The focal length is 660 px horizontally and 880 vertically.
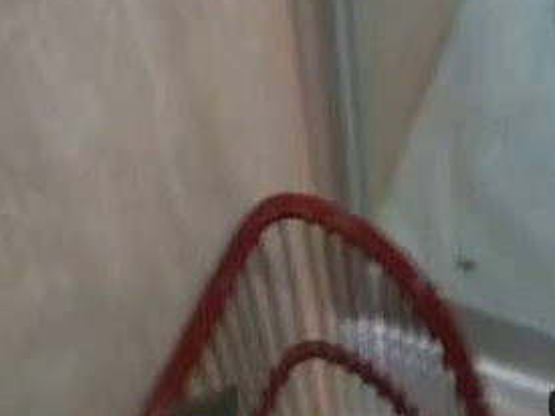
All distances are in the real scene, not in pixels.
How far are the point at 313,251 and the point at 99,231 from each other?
18.0 centimetres

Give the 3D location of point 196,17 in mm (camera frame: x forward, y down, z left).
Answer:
(470, -100, 55)

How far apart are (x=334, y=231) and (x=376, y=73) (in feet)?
0.494

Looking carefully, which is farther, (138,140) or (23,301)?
(138,140)

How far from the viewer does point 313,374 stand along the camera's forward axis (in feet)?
2.091

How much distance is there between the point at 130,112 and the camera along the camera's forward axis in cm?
43.1

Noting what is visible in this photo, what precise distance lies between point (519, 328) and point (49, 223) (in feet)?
1.611

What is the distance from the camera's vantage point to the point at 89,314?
433 mm

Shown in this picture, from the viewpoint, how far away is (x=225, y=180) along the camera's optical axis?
1.770 feet

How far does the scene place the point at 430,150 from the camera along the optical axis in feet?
2.048

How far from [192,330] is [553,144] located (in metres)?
0.328

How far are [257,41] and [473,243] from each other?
0.276m

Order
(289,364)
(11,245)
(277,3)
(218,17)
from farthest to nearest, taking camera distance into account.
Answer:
(289,364) → (277,3) → (218,17) → (11,245)

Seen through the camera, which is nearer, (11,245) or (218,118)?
(11,245)

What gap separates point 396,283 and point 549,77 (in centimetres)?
19.6

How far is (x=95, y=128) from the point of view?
1.335 feet

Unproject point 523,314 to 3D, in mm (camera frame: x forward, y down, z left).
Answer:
(671, 83, -259)

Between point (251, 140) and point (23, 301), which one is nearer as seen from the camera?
point (23, 301)

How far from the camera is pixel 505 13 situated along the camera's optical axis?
0.521 meters

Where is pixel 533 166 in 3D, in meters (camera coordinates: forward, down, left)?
(0.578, -0.029, -0.234)

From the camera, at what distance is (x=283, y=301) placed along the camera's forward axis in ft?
1.953

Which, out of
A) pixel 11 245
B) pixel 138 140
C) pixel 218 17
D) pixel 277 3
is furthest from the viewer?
pixel 277 3

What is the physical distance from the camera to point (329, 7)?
1.861ft
